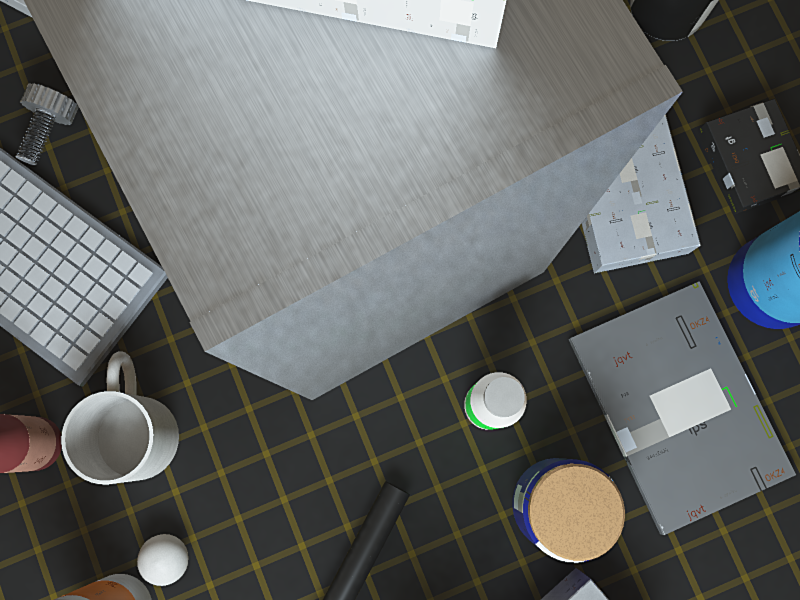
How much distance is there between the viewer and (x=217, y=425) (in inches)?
32.11

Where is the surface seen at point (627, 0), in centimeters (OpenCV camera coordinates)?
(22.2, -29.3, 87.7)

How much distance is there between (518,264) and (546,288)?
0.157 meters

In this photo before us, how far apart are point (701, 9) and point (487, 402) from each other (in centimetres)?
41.6

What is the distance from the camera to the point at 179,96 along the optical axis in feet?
1.348

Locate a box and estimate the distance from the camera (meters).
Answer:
[752, 155], 0.822 meters

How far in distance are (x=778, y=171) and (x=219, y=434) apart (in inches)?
22.15

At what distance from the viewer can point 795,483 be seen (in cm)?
80.1

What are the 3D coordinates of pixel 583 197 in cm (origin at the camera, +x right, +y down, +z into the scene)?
(11.1, -6.2, 54.4)

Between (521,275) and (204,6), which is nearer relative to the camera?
(204,6)

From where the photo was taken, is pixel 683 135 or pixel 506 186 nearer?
pixel 506 186

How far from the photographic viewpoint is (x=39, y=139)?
0.831m

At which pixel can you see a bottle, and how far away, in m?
(495, 401), 0.676 m

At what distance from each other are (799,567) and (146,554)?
1.862ft

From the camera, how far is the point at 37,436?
2.499 ft

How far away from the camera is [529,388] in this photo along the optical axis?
0.818 m

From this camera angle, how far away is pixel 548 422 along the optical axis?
0.813 meters

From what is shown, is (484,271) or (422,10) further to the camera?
(484,271)

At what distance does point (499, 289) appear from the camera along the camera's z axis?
77.5cm
